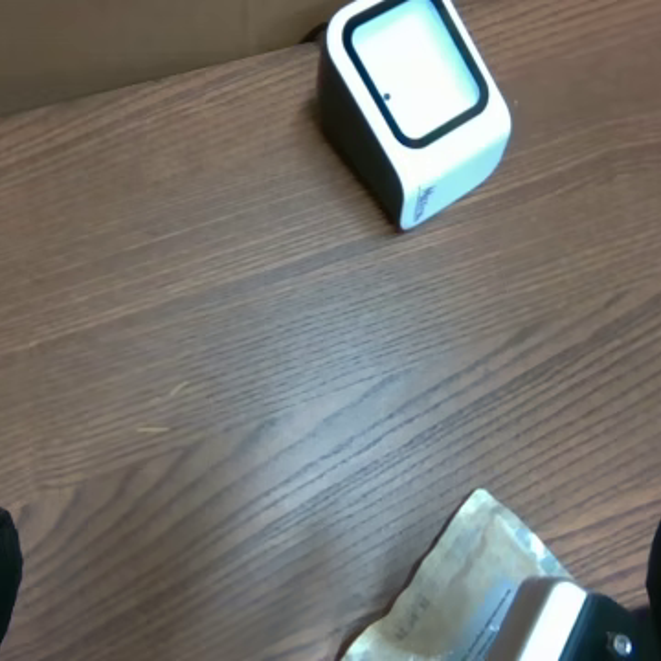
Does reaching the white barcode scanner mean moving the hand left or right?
right
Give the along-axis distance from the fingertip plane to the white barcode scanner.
30.1 cm
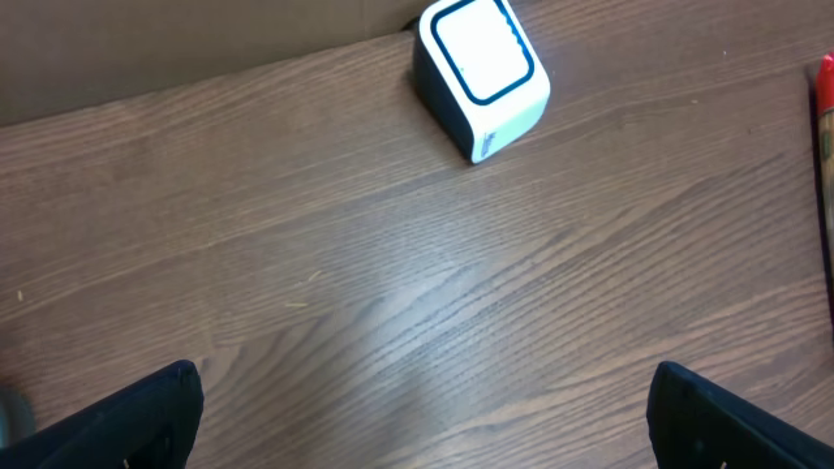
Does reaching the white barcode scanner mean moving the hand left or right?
right
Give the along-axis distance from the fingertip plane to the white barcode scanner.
30.2 cm
